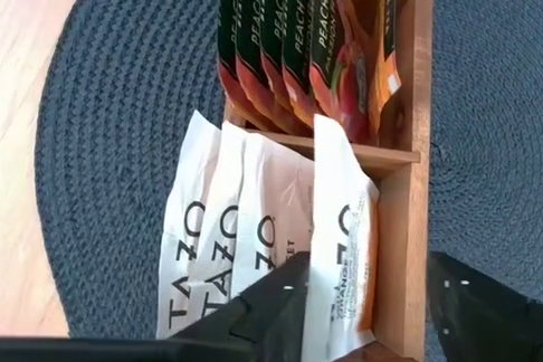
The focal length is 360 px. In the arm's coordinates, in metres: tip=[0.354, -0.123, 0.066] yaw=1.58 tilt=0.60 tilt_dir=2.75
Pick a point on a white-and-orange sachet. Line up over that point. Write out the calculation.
White-and-orange sachet: at (337, 269)
Where the gripper would land: (358, 267)
Offset right in the picture: about -0.008 m
Offset up in the picture: about -0.001 m
Picture right, in the arm's axes = (cos(yaw), sin(yaw)) = (cos(1.58), sin(1.58)) = (-0.009, 1.000)
Picture up, in the arm's axes = (-sin(yaw), cos(yaw)) = (-1.000, -0.009)
Move = offset right * picture right + offset up * picture up = -0.008 * (-0.009, 1.000) + (-0.001) * (-1.000, -0.009) = (0.001, -0.008) m
Target = tip + move = (0.354, -0.123) + (0.001, -0.008) = (0.355, -0.131) m
Distance to move = sqrt(0.001^2 + (-0.008)^2) = 0.008 m
Lined up before the move (within 0.02 m)? 0.008 < 0.02, so yes
